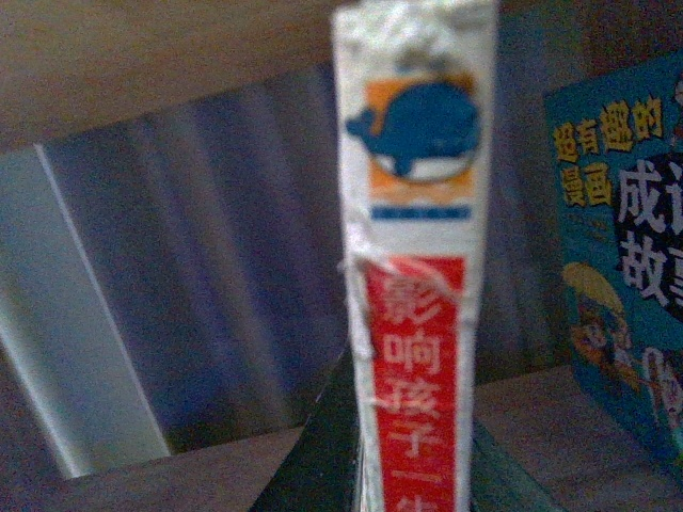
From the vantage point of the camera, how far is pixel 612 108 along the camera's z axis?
0.836 ft

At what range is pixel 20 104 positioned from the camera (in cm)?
26.8

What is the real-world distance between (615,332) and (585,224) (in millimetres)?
80

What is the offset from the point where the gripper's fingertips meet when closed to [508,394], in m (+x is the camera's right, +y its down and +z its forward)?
(0.154, 0.107, 0.310)

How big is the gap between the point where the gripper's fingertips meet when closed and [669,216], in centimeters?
21.4

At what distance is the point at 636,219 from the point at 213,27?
0.263m

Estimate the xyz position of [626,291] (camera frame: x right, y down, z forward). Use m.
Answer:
(0.188, 0.019, 0.277)

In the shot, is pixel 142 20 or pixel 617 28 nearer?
pixel 142 20

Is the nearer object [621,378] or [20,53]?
[20,53]

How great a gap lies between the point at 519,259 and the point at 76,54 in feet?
1.337

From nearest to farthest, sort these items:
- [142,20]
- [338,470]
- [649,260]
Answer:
[338,470] < [142,20] < [649,260]

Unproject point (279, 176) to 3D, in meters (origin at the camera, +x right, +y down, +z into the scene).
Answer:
(-0.068, -0.093, 0.466)

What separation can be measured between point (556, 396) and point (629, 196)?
0.206 metres

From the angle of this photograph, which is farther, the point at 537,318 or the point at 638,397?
the point at 537,318

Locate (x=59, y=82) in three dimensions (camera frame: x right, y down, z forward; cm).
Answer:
(-16.3, -10.4, 24.4)

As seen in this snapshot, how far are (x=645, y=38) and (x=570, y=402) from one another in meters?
0.285

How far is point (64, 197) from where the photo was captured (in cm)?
46.9

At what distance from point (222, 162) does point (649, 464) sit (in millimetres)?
454

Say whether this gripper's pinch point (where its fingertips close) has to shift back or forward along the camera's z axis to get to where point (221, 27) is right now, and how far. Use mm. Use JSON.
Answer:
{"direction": "forward", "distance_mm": 116}

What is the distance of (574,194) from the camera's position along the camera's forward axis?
0.316 meters

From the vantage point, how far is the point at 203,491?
15.40 inches

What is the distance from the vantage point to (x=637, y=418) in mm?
298

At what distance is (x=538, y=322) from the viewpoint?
1.519ft

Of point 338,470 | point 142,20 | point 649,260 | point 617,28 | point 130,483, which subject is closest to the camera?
point 338,470

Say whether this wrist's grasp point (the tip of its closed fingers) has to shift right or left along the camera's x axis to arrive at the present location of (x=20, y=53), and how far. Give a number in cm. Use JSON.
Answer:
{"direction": "left", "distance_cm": 16.0}

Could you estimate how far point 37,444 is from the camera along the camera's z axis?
44.0 cm

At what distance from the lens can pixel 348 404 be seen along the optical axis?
0.073m
